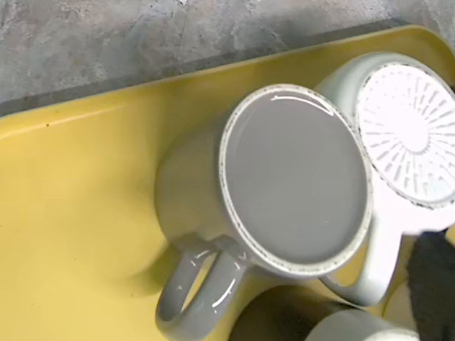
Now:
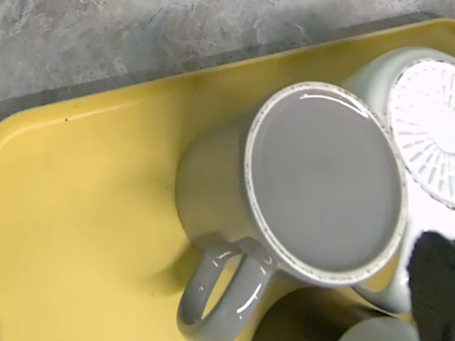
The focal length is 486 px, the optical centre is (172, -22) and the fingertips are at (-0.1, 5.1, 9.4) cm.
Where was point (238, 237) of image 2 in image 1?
[214, 235]
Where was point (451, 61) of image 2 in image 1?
[416, 65]
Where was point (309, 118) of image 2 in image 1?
[280, 118]
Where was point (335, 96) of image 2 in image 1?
[304, 97]
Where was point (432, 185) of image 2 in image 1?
[397, 182]
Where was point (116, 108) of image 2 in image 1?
[97, 113]
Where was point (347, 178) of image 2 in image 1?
[315, 176]
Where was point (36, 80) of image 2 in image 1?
[17, 87]
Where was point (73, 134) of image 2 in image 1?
[53, 139]
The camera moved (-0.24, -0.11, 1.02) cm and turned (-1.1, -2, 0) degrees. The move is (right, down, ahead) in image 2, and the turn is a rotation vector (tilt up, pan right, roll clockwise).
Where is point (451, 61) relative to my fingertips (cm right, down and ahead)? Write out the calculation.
Match in image 1: (416, 65)
Lens distortion: small
Corrected for the turn = (416, 65) rotated by (1.1, 2, 0) degrees = (437, 57)
Shift in x = 437 − 451 = -14 px
Pixels from centre = 437 − 172 = 265 px
Depth = (focal length × move right − pixels from centre × move ahead) / shift = (486 × (-0.24) − 265 × 1.02) / (-14) = (-116.64 − 270.3) / (-14) = -386.94 / (-14) = 27.6 cm
Right of the camera ≈ 15.9 cm
Down from the camera ≈ 4.4 cm
From the fingertips = (right, down, depth) − fingertips = (15.9, 4.4, 27.6) − (-0.1, 5.1, 9.4) = (16.0, -0.7, 18.2) cm
Between the fingers? no
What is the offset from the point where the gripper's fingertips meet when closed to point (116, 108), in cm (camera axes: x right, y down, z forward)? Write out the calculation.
Match in image 1: (97, 113)
Lens distortion: small
Corrected for the turn = (97, 113) rotated by (1.1, 2, 0) degrees = (115, 102)
Shift in y = 102 − 108 = -6 px, too small to triangulate
Estimated depth ≈ 30.8 cm
Right of the camera ≈ -3.5 cm
Down from the camera ≈ 7.7 cm
From the fingertips = (right, down, depth) − fingertips = (-3.5, 7.7, 30.8) − (-0.1, 5.1, 9.4) = (-3.4, 2.6, 21.4) cm
Between the fingers? no
